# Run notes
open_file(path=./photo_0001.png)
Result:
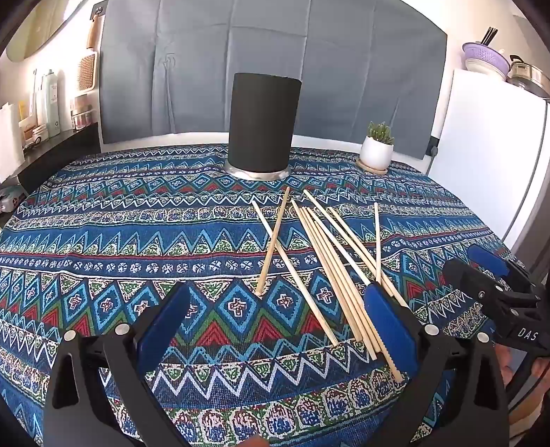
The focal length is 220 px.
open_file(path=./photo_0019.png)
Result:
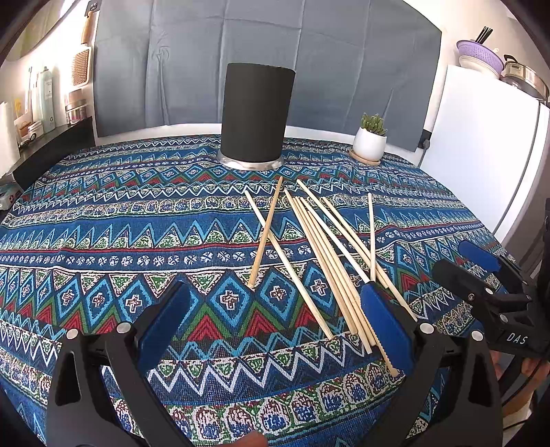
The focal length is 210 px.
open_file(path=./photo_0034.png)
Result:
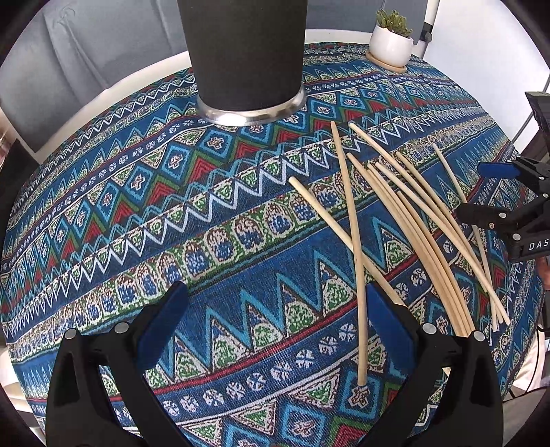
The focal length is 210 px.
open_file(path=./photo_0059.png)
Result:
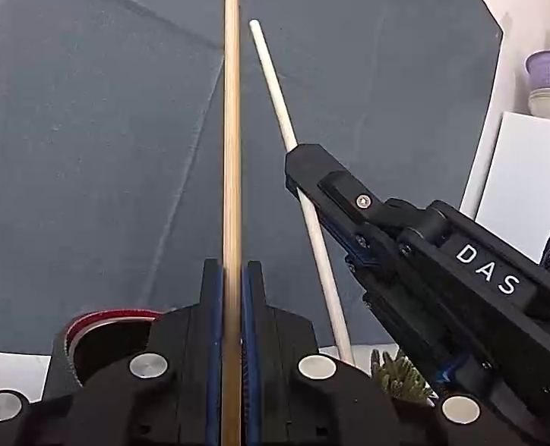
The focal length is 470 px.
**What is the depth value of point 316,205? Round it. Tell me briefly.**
Estimated at 19 cm.

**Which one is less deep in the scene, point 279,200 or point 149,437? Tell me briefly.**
It looks like point 149,437 is nearer.

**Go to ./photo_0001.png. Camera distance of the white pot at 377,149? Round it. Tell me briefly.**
It's about 43 cm away.

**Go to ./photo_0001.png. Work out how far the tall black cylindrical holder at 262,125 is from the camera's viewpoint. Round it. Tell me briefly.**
It's about 29 cm away.

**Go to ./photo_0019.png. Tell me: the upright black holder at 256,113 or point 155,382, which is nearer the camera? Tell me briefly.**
Pretty sure it's point 155,382.

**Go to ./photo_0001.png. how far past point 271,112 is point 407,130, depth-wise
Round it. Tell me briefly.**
37 cm more distance.

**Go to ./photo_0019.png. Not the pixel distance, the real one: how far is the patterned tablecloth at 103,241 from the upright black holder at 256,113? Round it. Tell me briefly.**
That's roughly 25 cm.

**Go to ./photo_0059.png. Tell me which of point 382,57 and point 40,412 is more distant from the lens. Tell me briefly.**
I'd go with point 382,57.

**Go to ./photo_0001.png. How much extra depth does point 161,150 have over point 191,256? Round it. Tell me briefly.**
Around 22 cm deeper.

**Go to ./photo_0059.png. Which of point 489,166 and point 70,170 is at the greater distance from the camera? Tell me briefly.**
Point 489,166, it's more distant.

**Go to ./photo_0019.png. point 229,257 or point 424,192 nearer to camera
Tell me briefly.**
The nearer one is point 229,257.

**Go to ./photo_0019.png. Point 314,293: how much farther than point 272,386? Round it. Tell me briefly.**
Estimated 6 cm.

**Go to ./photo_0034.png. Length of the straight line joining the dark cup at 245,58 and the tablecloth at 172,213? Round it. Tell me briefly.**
Looks like 13 cm.

